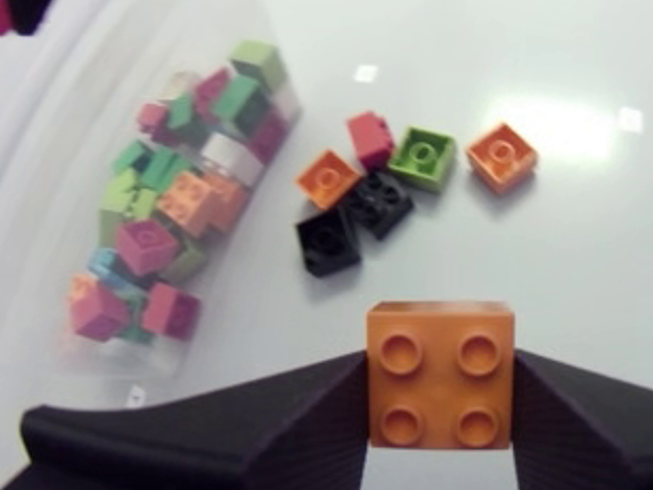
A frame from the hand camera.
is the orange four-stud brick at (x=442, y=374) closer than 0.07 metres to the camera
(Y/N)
N.
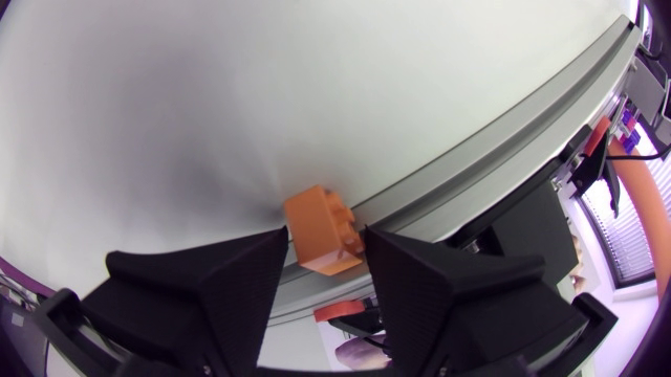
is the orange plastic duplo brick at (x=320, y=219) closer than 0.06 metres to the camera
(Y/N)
N.
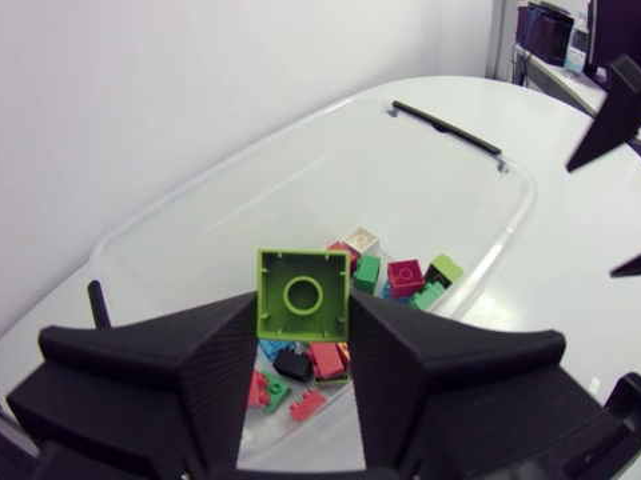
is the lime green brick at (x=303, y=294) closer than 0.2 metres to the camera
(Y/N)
Y.
